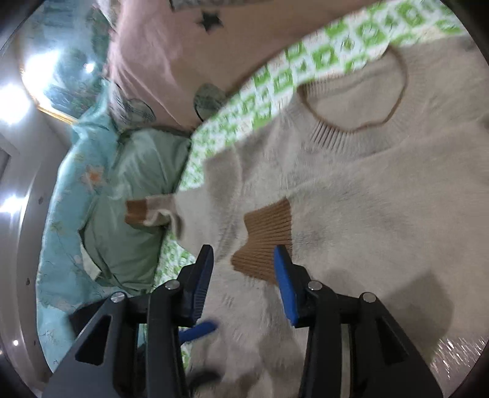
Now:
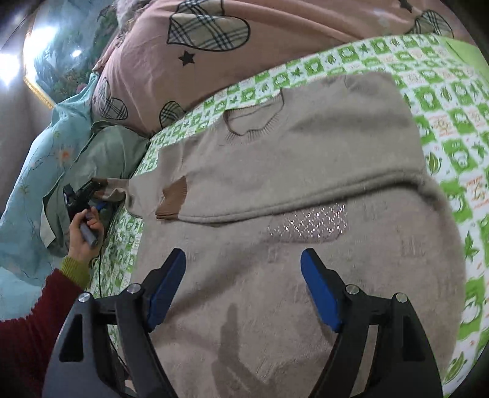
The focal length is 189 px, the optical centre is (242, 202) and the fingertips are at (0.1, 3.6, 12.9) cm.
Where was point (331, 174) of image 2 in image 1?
out of view
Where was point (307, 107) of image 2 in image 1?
[462, 82]
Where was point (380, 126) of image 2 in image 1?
out of view
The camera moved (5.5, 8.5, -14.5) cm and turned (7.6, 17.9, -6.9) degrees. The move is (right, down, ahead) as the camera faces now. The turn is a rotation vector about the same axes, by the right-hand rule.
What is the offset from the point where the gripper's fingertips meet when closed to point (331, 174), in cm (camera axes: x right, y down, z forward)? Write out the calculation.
Same point in image 1: out of view, so can't triangulate
Depth ≈ 18.2 cm
Right of the camera ≈ 9.4 cm
Down from the camera ≈ -3.0 cm
Offset = (right, down, depth) - fingertips = (9.4, -3.0, 18.2) - (0.1, 3.6, 12.9) = (9.3, -6.6, 5.3) cm
Between the fingers? no
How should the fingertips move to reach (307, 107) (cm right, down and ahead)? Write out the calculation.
Same point in image 1: (462, 82)
Lens distortion: too large to triangulate
Depth ≈ 24.5 cm
Right of the camera ≈ 9.8 cm
Down from the camera ≈ -14.1 cm
Offset = (right, down, depth) - fingertips = (9.8, -14.1, 24.5) - (0.1, 3.6, 12.9) = (9.7, -17.7, 11.6) cm
Between the fingers? no
